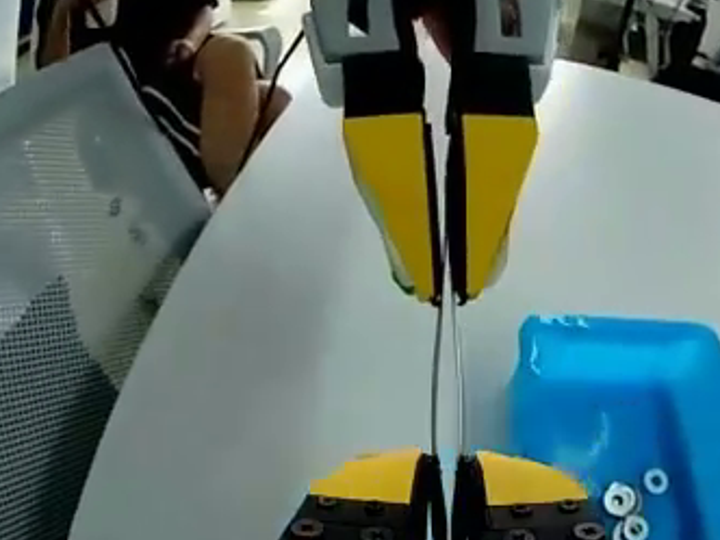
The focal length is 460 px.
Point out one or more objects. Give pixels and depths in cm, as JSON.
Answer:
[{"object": "blue container", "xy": [623, 376], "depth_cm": 23.0}]

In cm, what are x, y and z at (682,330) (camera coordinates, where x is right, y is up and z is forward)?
(17.4, -3.6, 20.5)

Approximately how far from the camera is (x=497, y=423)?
0.747 ft

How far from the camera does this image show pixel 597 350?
217 millimetres

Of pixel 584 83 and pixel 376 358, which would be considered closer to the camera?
pixel 376 358

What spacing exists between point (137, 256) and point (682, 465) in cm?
37.1

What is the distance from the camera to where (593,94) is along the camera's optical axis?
0.548 meters

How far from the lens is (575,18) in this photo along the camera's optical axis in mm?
2333

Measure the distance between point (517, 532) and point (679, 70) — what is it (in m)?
2.395

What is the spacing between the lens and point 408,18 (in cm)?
12.8

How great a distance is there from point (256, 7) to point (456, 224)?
3.961m

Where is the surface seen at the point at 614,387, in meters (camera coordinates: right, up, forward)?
(0.145, -0.071, 0.232)

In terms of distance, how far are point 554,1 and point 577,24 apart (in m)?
2.934

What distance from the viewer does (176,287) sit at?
29.4cm

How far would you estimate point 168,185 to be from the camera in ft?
1.050

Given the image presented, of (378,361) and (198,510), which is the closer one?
(198,510)

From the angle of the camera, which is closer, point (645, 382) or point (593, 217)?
point (645, 382)

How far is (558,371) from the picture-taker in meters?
0.230
